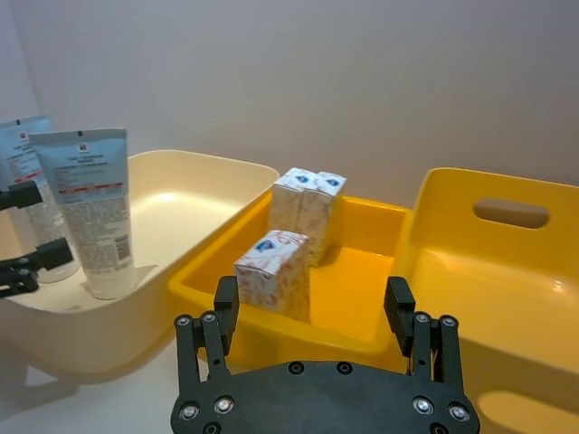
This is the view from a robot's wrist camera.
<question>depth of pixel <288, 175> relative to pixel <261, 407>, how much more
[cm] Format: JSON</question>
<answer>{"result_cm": 31.4}</answer>
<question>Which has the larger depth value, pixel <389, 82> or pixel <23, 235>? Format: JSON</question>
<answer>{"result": "pixel <389, 82>"}</answer>
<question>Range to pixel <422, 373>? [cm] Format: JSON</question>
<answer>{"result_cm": 12.8}</answer>
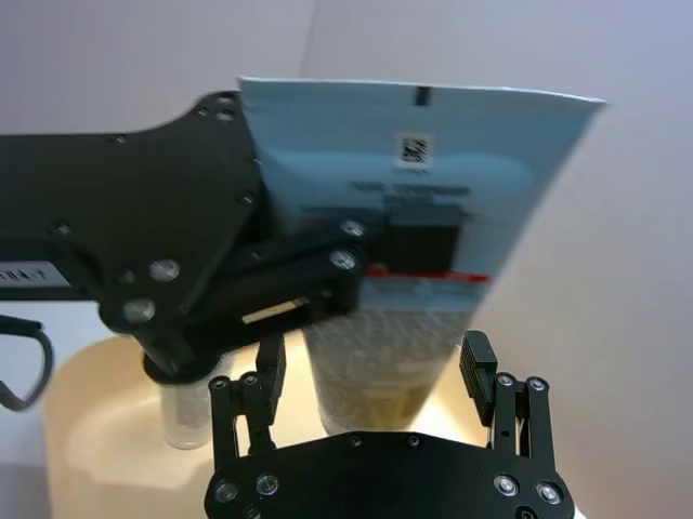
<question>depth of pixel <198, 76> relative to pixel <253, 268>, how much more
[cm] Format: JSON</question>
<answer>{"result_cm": 51.6}</answer>
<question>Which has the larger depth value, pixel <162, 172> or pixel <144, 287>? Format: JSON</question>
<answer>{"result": "pixel <162, 172>"}</answer>
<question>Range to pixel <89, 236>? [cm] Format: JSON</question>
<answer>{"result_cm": 9.4}</answer>
